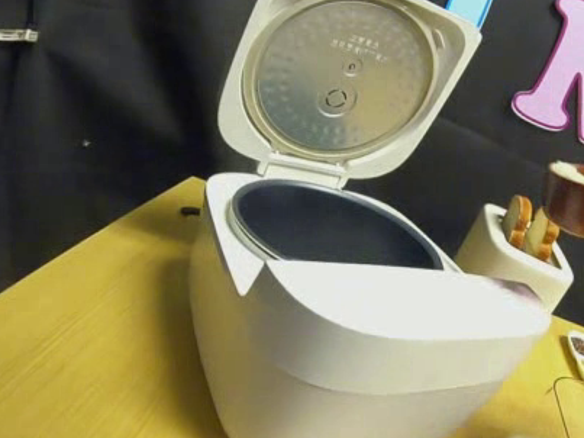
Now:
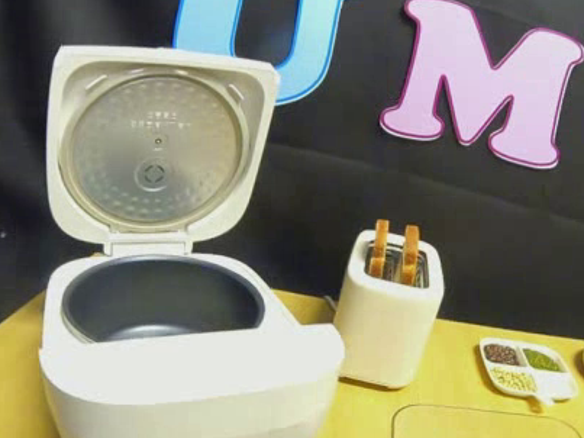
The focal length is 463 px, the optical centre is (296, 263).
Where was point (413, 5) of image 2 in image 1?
[564, 1]
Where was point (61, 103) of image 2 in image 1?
[268, 5]
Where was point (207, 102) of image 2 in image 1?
[410, 40]
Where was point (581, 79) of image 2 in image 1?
out of view
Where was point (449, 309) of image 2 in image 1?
hidden
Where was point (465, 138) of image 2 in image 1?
out of view
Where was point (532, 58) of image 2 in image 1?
out of view
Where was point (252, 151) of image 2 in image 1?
[436, 99]
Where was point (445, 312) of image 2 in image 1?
hidden
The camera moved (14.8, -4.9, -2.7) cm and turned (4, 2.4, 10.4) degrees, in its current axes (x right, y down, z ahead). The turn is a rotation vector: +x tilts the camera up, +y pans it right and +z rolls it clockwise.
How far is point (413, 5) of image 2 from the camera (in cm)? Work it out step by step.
In image 1: (564, 1)
Lens distortion: too large to triangulate
Estimated depth ≈ 66.8 cm
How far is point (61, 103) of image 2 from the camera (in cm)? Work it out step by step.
In image 1: (268, 5)
Lens distortion: too large to triangulate
Estimated depth ≈ 39.0 cm
